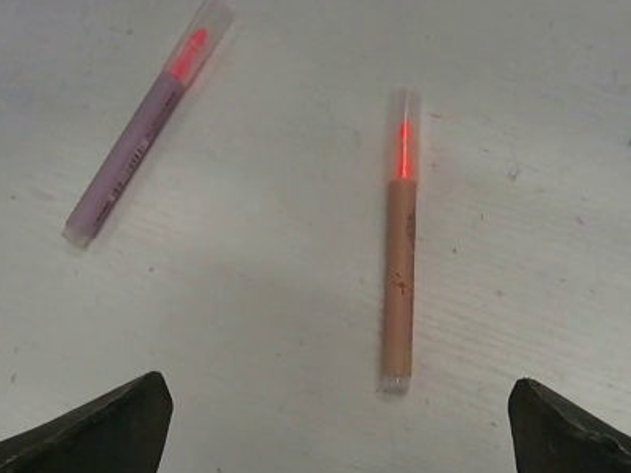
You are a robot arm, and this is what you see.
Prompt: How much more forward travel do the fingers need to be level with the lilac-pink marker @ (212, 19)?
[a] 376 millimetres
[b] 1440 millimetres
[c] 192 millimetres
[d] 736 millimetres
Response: [c]

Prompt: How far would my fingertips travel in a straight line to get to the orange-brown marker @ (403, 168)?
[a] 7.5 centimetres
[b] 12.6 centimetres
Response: [b]

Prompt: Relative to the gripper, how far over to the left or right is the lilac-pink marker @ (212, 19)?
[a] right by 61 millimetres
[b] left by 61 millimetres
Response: [b]

